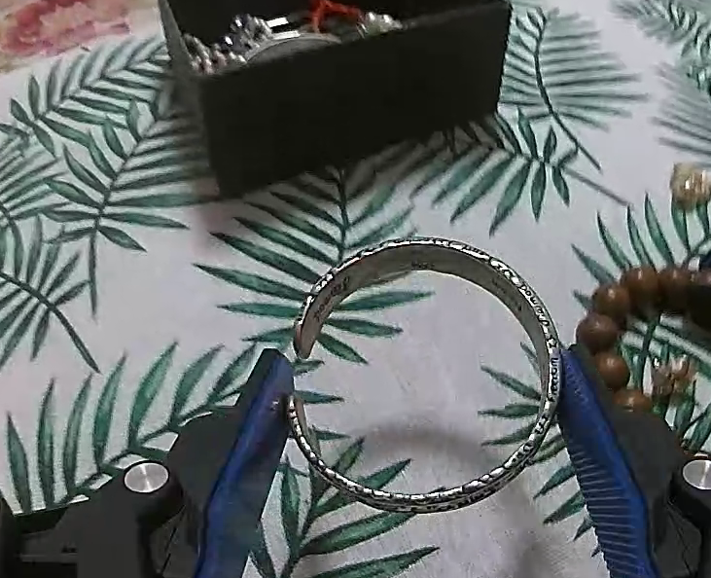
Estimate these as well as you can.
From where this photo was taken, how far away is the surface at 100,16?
96.2 centimeters, roughly.

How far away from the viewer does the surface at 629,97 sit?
The camera is 26.4 centimeters from the surface at 629,97.

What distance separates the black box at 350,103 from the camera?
I'd say 21.6 centimeters.

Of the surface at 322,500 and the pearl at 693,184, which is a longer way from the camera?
I'd go with the pearl at 693,184.

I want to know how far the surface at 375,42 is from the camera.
I'd say 20.0 centimeters.

